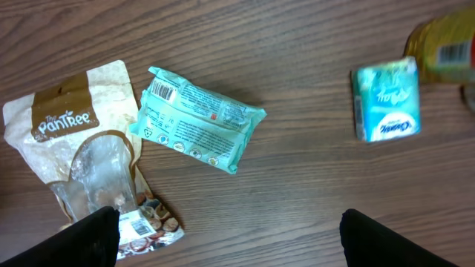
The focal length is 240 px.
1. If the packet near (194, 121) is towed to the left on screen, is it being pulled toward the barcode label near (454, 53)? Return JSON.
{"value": "no"}
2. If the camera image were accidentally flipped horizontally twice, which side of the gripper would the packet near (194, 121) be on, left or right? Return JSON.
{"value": "left"}
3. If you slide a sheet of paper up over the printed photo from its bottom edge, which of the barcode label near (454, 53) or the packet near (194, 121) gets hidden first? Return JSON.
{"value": "the packet"}
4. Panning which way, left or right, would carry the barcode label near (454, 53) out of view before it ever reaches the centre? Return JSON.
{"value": "left"}
